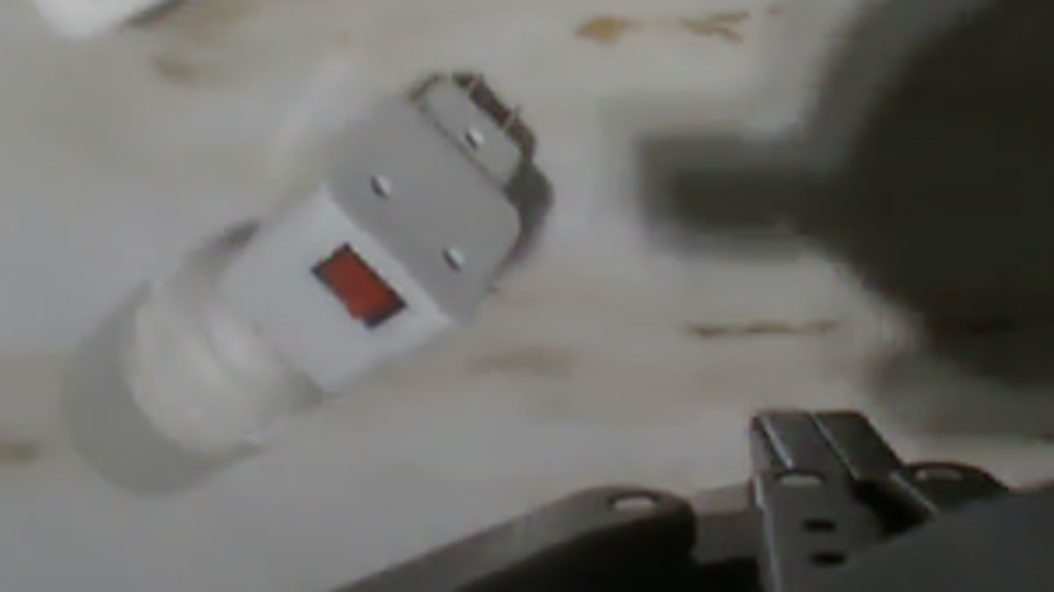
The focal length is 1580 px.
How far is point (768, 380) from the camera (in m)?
0.401
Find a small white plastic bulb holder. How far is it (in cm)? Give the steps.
Position in the image: (351, 278)
Endpoints: (252, 224), (371, 372)
Size in the image = √((371 - 252)² + (372 - 224)²) = 190 px
Actual size ≈ 3.9 cm
Depth = focal length × actual size / size in the image = 1580 × 3.9 / 190 = 32.4 cm
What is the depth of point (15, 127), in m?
0.396
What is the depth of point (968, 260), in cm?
39.0
